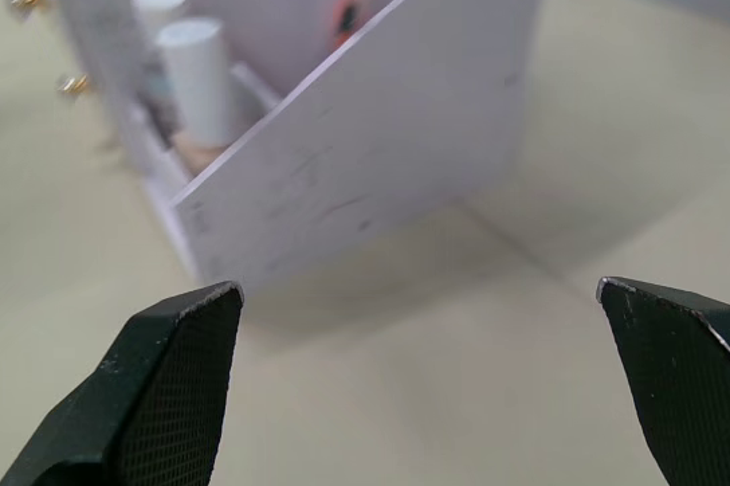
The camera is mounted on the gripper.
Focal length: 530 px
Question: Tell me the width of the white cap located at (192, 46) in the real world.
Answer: 0.023 meters

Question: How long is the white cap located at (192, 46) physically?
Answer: 0.051 meters

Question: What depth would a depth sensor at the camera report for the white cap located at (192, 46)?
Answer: 0.192 meters

